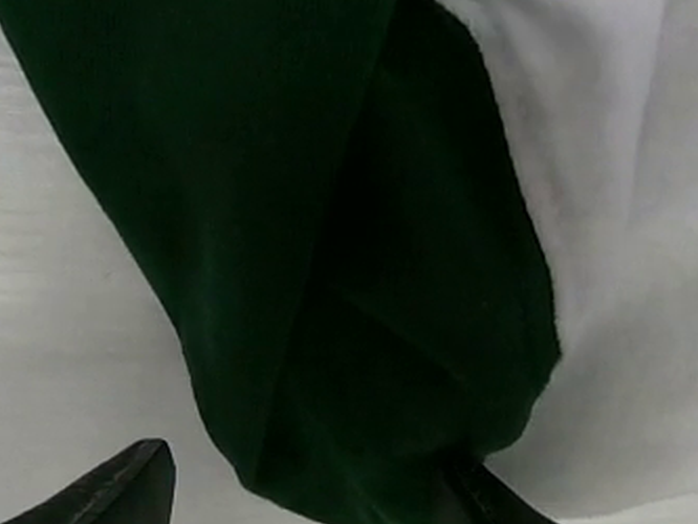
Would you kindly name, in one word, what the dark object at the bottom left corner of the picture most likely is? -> Gripper
What is the true 3D distance from the dark green sleeve at (271, 166) to the spot at (122, 321) in meters? Return JSON. -> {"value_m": 0.054}
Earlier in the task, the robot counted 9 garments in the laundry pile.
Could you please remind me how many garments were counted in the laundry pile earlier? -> The robot counted 9 garments in the laundry pile.
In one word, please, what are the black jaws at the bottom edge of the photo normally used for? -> Grasping
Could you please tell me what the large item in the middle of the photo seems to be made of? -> It seems to be made of soft fabric.
